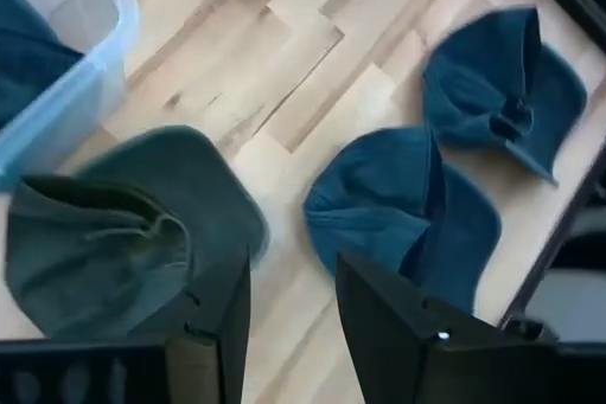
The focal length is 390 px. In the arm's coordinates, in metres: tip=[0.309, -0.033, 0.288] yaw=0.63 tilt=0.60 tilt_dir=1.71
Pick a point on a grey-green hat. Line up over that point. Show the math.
Grey-green hat: at (100, 256)
Spot straight below the gripper: (190, 261)
Gap right in the image ≈ -0.079 m
Gap up in the image ≈ 0.004 m
Image right, in the arm's axes = (cos(yaw), sin(yaw)) = (cos(0.63), sin(0.63)) = (0.808, 0.589)
Image up, in the arm's axes = (-sin(yaw), cos(yaw)) = (-0.589, 0.808)
Move = gap right × image right + gap up × image up = -0.079 × (0.808, 0.589) + 0.004 × (-0.589, 0.808) = (-0.066, -0.043) m
New position = tip + move = (0.309, -0.033) + (-0.066, -0.043) = (0.243, -0.076) m
Length of the move = √((-0.066)² + (-0.043)²) = 0.079 m
Lined up before moving (within 0.02 m)? 0.079 ≥ 0.02, so no
